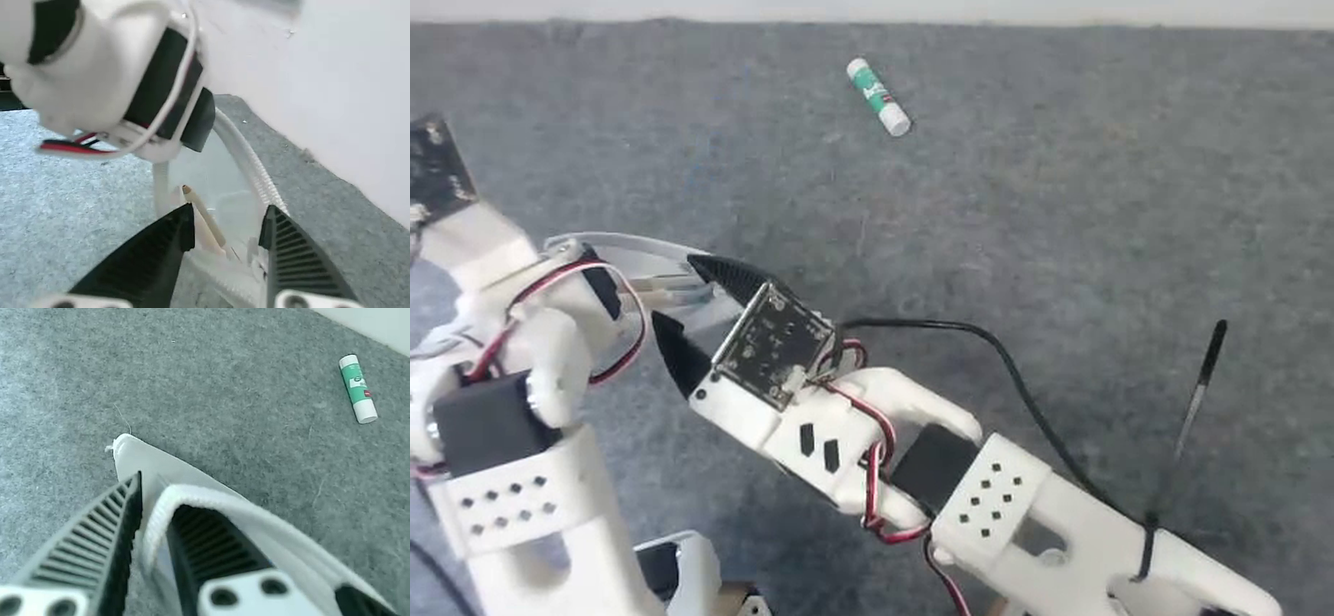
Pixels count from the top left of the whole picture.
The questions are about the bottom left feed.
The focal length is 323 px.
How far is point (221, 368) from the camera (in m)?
0.397
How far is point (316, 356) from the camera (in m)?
0.432
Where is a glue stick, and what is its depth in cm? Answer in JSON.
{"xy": [357, 388], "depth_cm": 40.2}
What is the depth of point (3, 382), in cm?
34.4
